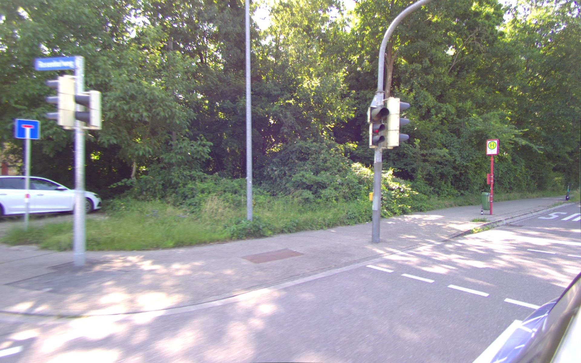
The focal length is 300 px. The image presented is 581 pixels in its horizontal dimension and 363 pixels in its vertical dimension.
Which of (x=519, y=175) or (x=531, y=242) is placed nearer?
(x=531, y=242)

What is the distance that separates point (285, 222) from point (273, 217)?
415mm

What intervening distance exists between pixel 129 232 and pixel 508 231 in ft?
35.1

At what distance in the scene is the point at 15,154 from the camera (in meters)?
15.3

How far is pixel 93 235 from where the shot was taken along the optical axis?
22.4 feet

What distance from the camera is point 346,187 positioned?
41.7 feet

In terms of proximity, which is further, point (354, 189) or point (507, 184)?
point (507, 184)

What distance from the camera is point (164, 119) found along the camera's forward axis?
12309 millimetres

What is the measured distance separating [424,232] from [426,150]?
7.97 m

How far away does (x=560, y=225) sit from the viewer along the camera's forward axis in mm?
10330

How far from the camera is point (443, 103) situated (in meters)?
17.9

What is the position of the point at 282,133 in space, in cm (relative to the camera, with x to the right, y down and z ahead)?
(-19, -216, 1514)

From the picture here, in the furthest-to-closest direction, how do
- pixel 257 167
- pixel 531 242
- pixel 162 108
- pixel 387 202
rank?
pixel 257 167 → pixel 387 202 → pixel 162 108 → pixel 531 242

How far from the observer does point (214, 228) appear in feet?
26.6

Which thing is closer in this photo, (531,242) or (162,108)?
(531,242)

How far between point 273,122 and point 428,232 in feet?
35.4

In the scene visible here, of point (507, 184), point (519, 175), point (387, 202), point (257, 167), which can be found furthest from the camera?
point (519, 175)

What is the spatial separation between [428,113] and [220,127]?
42.6ft

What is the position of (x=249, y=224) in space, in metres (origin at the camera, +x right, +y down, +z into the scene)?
(-0.99, 1.21, 8.08)

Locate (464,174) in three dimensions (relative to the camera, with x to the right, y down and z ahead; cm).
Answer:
(1121, -20, 1899)

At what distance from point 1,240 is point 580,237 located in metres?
14.4

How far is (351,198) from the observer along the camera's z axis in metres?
12.8

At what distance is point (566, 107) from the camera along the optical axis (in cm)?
2269
